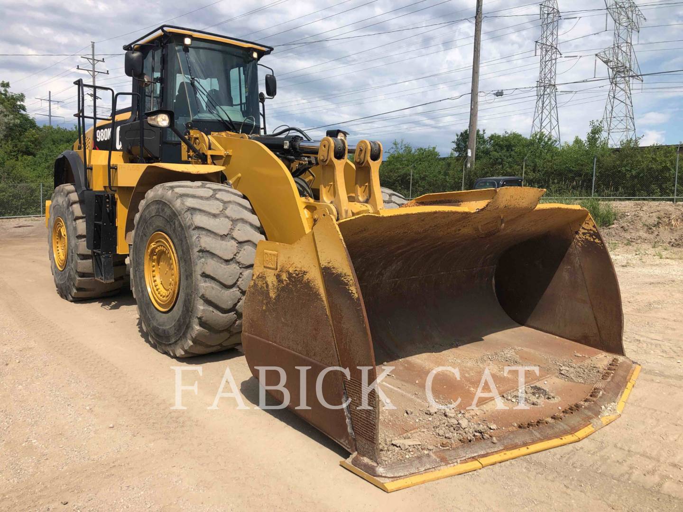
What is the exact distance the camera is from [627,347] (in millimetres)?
4707

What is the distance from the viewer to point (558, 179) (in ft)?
59.6

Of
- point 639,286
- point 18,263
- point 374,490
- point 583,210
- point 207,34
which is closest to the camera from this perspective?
point 374,490

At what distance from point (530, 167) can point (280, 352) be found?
18697 millimetres

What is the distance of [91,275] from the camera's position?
615 cm

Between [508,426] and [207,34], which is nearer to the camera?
[508,426]

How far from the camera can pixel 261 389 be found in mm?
3545

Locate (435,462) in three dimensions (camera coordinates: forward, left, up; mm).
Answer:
(2594, -466, -1024)

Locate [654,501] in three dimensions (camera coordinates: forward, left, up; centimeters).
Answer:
(244, -145, -114)

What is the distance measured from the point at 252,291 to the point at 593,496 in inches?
82.1

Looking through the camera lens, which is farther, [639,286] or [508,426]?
[639,286]

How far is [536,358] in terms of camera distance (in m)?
4.07

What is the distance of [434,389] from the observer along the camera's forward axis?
135 inches

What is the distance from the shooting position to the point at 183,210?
12.6ft

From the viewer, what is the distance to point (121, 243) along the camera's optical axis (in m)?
5.43

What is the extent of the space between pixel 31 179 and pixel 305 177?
24.2 meters

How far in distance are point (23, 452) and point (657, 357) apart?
4.67m

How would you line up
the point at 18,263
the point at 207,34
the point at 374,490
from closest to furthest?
1. the point at 374,490
2. the point at 207,34
3. the point at 18,263

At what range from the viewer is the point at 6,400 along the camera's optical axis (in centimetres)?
346

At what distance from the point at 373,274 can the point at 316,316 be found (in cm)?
132

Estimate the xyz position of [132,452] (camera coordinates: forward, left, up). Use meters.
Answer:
(2.81, 1.12, -1.06)

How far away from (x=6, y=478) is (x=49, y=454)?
0.24 m

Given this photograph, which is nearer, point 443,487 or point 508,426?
point 443,487
